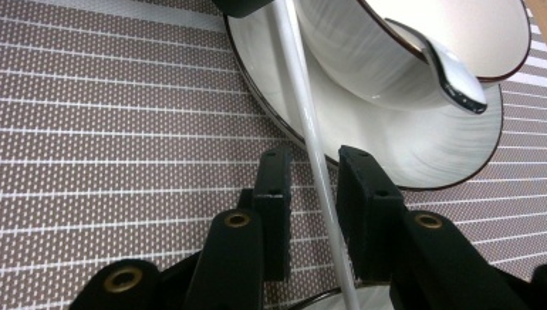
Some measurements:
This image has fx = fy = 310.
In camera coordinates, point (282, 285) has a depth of 0.13 m.
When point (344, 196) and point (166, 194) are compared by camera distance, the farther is point (166, 194).
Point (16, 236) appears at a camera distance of 0.11 m.
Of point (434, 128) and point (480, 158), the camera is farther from point (434, 128).
